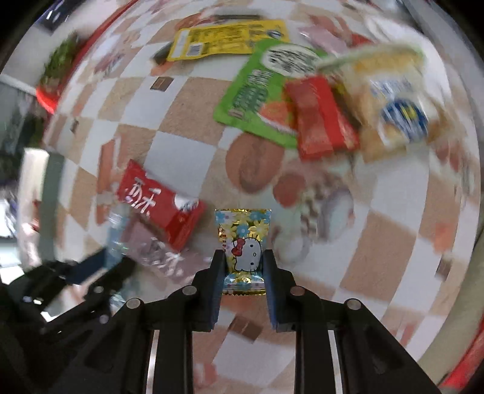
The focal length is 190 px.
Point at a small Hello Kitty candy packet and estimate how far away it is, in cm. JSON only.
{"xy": [242, 229], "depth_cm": 11.6}
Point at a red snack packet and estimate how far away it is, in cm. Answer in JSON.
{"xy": [163, 204], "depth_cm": 13.5}
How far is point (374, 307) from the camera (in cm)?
10.8
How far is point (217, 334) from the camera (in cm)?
12.7
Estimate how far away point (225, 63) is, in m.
0.138
